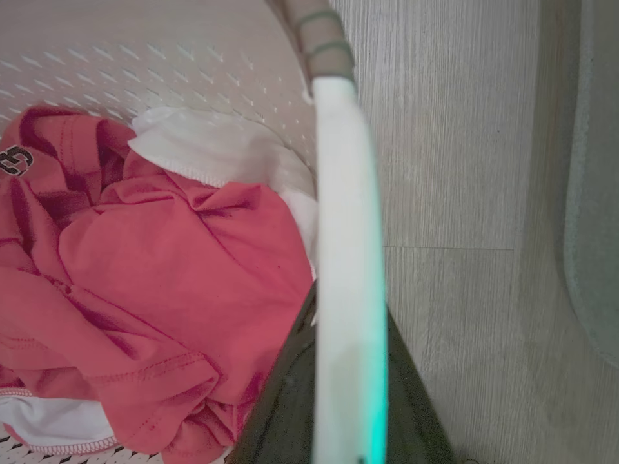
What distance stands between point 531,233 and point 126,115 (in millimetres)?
351

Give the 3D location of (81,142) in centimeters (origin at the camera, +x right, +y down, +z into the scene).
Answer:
(-12.8, -5.1, 18.8)

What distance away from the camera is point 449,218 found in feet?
1.03

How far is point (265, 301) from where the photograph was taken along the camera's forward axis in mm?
159

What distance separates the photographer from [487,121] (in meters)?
0.30

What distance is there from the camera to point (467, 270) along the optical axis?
1.034 ft

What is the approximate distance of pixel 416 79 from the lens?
0.32 m

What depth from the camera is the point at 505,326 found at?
31.2cm

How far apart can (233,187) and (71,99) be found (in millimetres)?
106

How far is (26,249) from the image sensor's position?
18.0 centimetres

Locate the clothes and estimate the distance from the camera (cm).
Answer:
(173, 257), 16.5 cm

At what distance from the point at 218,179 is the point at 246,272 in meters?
0.05

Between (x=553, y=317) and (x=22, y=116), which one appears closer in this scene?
(x=22, y=116)

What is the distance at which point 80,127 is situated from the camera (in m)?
0.19

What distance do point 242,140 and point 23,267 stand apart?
0.13 metres

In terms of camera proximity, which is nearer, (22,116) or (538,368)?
(22,116)

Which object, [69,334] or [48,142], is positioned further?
[48,142]

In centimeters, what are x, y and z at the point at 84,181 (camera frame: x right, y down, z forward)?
(-13.2, -3.0, 19.8)
